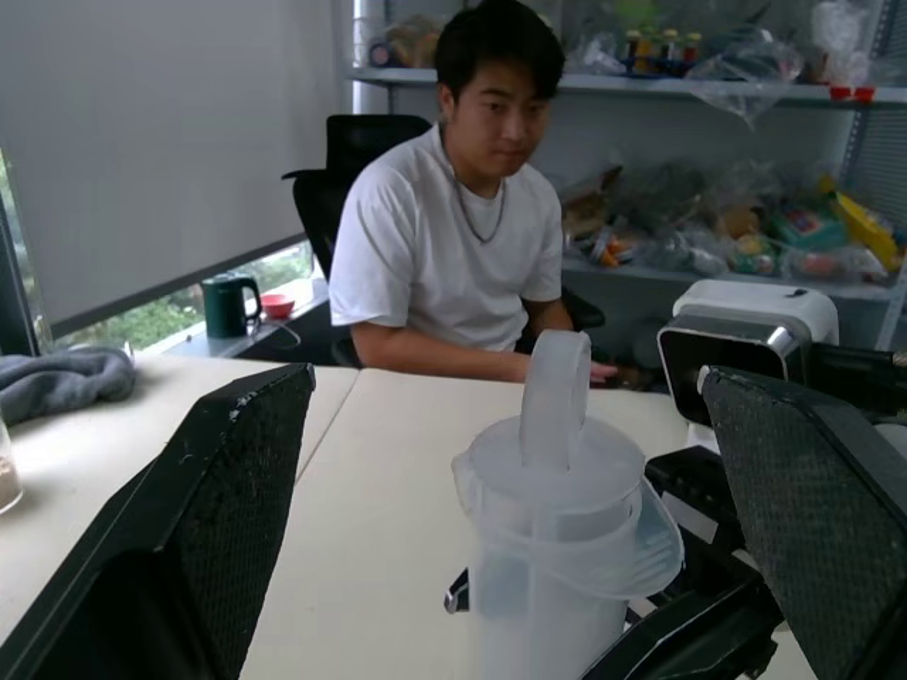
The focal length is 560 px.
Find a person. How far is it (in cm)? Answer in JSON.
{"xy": [454, 241], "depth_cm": 89.1}
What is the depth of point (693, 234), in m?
1.530
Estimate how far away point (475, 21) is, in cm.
79.8
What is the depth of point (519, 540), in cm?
11.6
